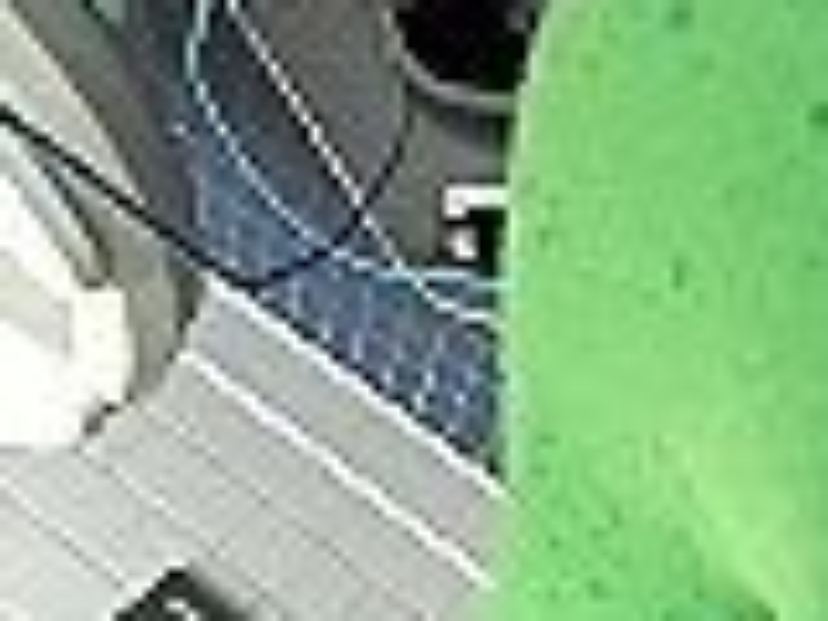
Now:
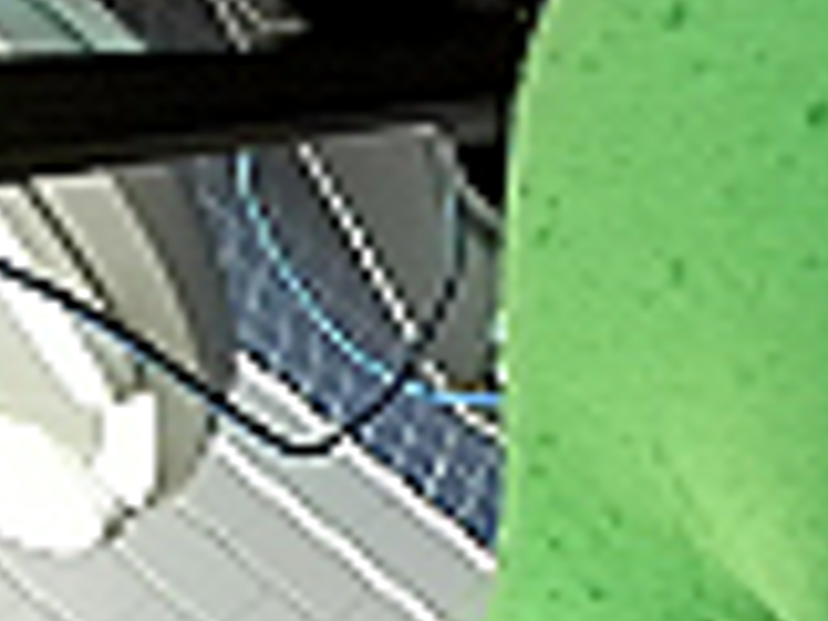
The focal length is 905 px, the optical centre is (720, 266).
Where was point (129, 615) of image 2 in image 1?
[128, 533]
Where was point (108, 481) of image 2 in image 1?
[86, 378]
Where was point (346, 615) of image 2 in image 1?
[342, 531]
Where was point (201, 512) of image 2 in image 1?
[193, 433]
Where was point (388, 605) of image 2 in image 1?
[386, 522]
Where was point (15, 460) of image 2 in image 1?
out of view
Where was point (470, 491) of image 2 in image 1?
[457, 405]
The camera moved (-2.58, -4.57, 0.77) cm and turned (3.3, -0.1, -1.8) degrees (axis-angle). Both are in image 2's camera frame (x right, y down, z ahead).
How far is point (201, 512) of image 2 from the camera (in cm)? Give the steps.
Match in image 1: (193, 433)
Lens distortion: small
Without the rotation = (193, 433) rotated by (-3.3, 0.1, 1.8) degrees = (183, 470)
Parallax in y = 470 - 512 = -42 px
Pixels from centre = 470 - 266 = 204 px
Depth = (focal length · move down - pixels from centre · move ahead) / parallax = (905 · (-4.57) - 204 · 0.77) / (-42) = (-4135.85 - 157.08) / (-42) = -4292.93 / (-42) = 102.2 cm
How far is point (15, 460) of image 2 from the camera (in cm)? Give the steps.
Match in image 1: out of view, so can't triangulate
Estimated depth ≈ 61.4 cm
